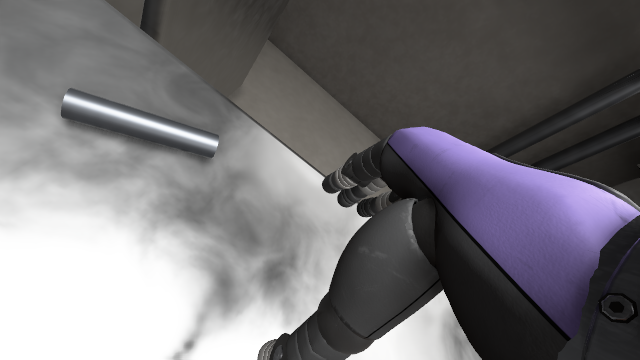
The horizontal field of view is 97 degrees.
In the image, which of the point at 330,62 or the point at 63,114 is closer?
the point at 63,114

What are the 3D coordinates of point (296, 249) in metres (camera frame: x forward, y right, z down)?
(0.259, -0.022, 0.064)

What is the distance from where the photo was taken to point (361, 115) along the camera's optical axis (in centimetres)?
207.1

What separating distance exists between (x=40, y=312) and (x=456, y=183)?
21.0cm

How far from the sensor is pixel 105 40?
0.244 m

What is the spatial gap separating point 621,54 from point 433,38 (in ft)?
2.945

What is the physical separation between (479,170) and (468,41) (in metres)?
1.850

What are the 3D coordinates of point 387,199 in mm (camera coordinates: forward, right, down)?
(185, 44, 13)

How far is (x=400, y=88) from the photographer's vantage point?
1.853 meters

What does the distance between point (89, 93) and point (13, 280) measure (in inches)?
4.88

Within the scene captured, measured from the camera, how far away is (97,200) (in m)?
0.187

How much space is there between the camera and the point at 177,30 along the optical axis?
21.93 inches

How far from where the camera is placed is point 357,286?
86mm

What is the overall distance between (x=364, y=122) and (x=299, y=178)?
188.3 centimetres

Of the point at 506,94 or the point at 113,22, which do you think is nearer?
the point at 113,22

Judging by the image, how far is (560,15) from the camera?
1.380 metres

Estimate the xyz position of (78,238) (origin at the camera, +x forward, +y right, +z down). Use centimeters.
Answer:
(17.2, -14.7, 3.6)

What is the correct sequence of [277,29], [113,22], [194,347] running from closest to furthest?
1. [194,347]
2. [113,22]
3. [277,29]

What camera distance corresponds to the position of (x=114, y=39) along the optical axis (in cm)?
25.0

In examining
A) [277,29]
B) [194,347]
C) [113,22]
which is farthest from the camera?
[277,29]

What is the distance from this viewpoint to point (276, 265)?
240 millimetres

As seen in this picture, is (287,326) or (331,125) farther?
(331,125)

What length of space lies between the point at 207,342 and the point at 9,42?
0.823 ft
